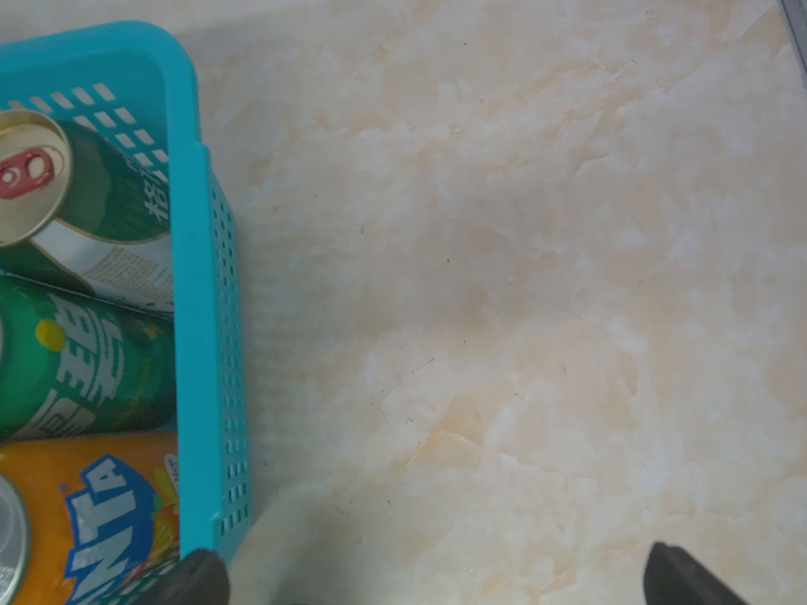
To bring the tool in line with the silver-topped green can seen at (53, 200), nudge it left.
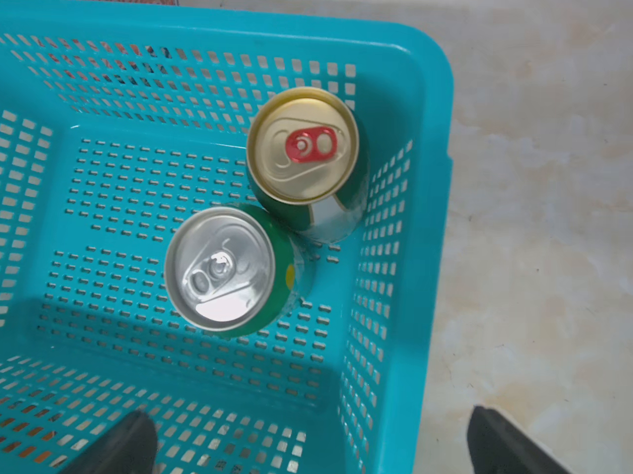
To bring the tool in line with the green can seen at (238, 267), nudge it left.
